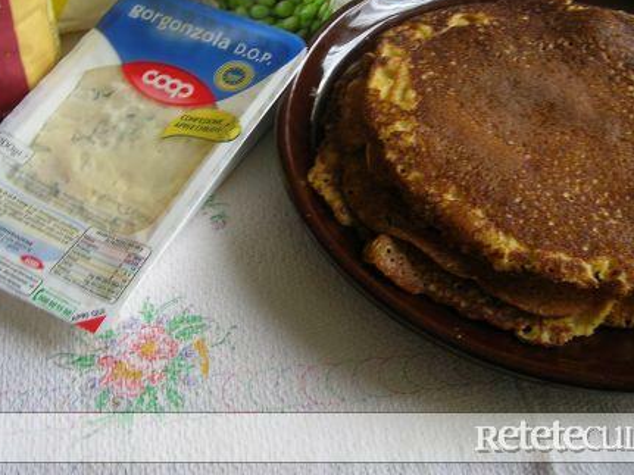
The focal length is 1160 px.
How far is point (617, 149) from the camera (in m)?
0.525
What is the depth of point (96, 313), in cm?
48.9
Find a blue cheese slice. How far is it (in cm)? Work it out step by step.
Location: (111, 155)
Opposite edges: (31, 149), (202, 159)
Apparent span = sqrt((202 - 31)^2 + (159 - 149)^2) = 171 px
True span ≈ 8.1 cm
Depth = focal length * true span / apparent span = 1160 * 8.1 / 171 = 54.9 cm
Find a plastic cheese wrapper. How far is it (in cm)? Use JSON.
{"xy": [112, 155], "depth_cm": 55.0}
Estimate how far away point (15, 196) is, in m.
0.531
